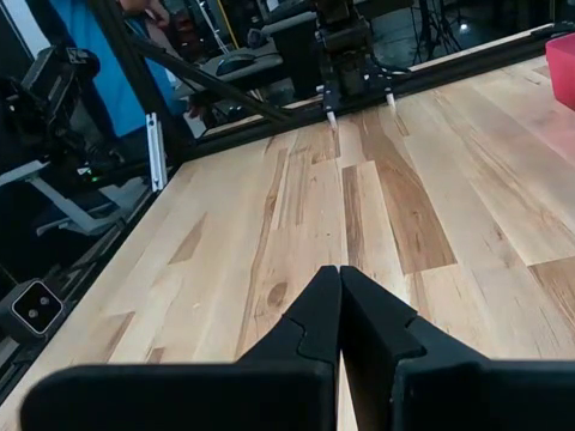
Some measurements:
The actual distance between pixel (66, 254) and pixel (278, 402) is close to 277.4cm.
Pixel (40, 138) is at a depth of 74.1cm.
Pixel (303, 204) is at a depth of 46.7cm.
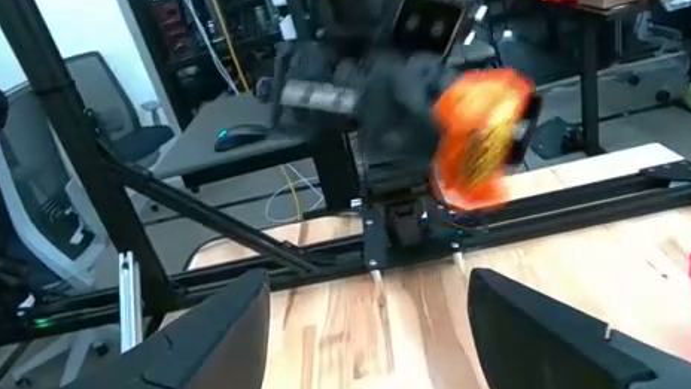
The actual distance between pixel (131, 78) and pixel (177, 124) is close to 43.1cm.
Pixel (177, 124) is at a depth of 345.5cm.
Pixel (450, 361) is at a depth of 47.6cm.
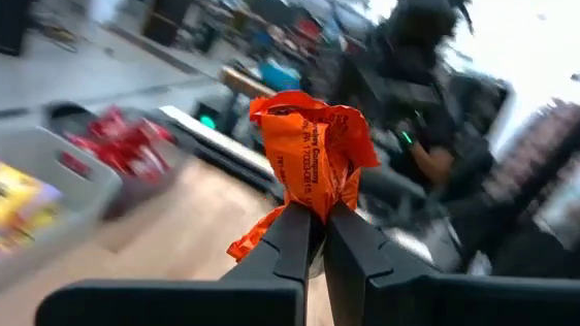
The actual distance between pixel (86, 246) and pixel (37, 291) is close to 7.5cm.
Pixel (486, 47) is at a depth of 412.8cm.
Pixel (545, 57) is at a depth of 388.8cm.
